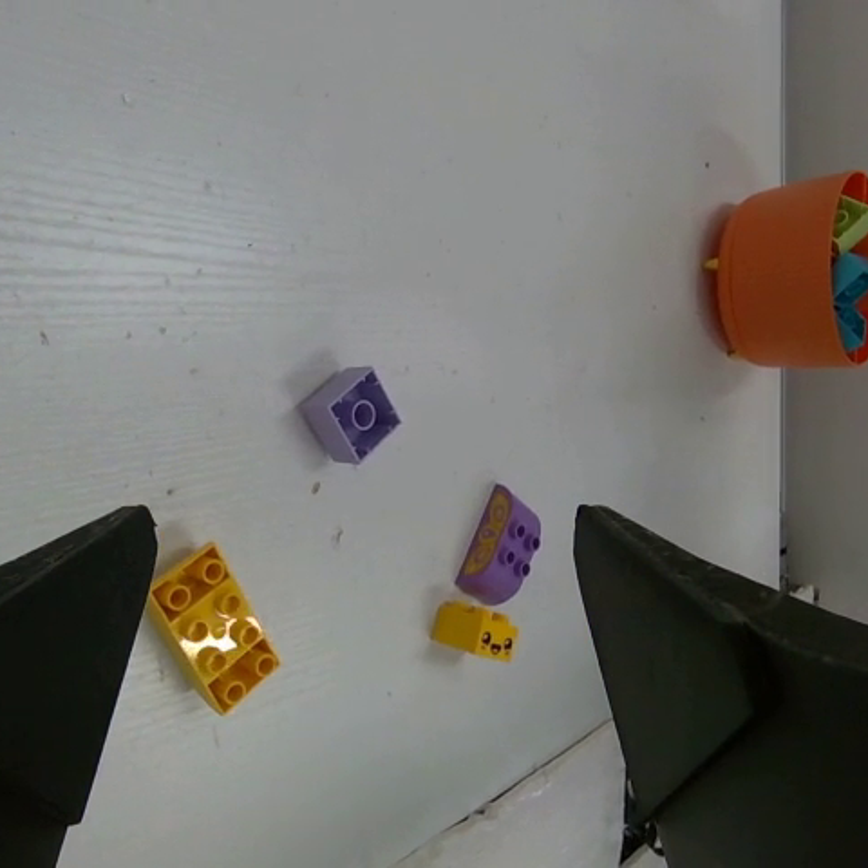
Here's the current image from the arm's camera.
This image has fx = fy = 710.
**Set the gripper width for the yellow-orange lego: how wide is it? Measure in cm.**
3.3

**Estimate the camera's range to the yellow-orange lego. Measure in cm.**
27.4

